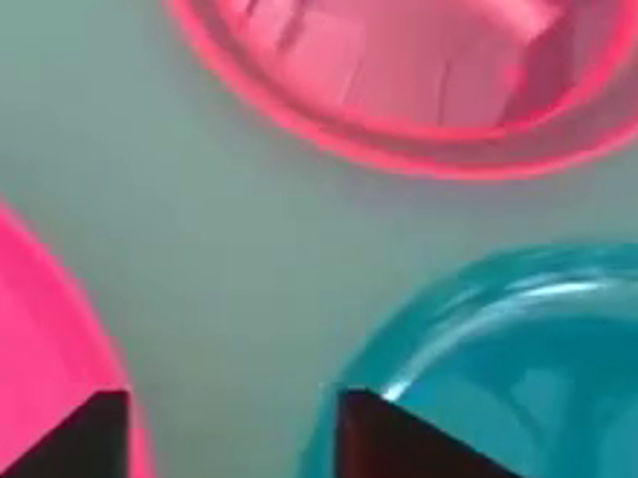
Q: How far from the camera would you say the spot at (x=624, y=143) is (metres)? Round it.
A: 0.26 metres.
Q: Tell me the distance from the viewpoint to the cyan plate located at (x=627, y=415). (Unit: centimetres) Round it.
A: 23 centimetres.
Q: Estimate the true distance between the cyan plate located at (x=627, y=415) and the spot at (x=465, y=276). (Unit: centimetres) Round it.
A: 5 centimetres.
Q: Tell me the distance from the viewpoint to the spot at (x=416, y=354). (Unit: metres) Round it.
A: 0.22 metres.
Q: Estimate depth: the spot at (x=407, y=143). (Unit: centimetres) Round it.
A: 24 centimetres.
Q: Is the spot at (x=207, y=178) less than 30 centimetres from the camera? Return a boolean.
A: True
